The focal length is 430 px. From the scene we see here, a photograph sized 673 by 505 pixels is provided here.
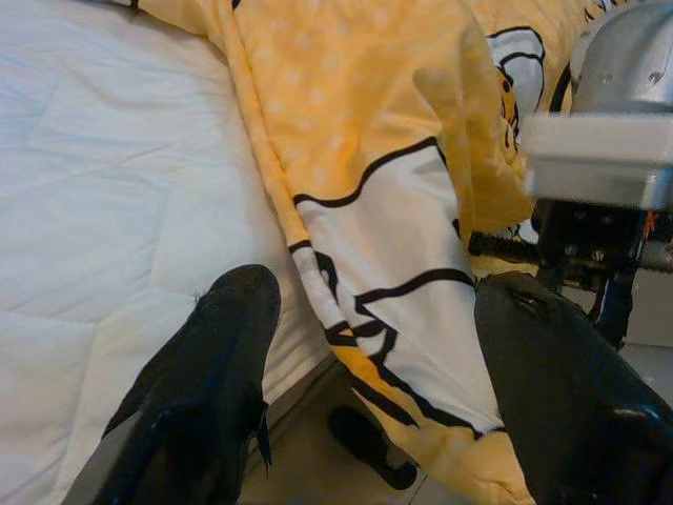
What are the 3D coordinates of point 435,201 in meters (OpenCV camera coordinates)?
(0.052, -0.029, 0.234)

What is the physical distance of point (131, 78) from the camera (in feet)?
0.972

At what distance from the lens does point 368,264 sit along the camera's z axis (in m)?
0.239

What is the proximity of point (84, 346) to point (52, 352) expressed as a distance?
0.045ft

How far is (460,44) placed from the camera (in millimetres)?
269

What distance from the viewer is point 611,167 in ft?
0.487

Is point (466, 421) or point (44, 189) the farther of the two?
point (44, 189)

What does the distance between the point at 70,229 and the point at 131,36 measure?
0.558ft

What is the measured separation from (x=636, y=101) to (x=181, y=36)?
0.307 metres

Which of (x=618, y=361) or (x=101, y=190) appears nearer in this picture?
(x=618, y=361)

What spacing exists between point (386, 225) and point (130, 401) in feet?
0.623

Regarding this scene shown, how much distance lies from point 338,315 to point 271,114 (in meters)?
0.137

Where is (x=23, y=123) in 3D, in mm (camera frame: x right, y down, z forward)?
(-193, -80, 259)

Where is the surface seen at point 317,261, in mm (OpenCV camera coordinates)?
(-13, 4, 248)

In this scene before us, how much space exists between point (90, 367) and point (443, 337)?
0.570 ft

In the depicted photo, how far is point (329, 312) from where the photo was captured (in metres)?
0.233

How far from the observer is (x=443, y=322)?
0.213 meters

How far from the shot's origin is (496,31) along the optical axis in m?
0.431

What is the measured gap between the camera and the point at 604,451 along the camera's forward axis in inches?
2.39

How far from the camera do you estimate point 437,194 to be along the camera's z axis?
0.778 feet

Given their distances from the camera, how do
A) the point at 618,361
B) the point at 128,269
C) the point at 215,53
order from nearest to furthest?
the point at 618,361 < the point at 128,269 < the point at 215,53

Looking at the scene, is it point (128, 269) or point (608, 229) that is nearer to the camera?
point (608, 229)

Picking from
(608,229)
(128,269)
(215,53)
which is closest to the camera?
(608,229)
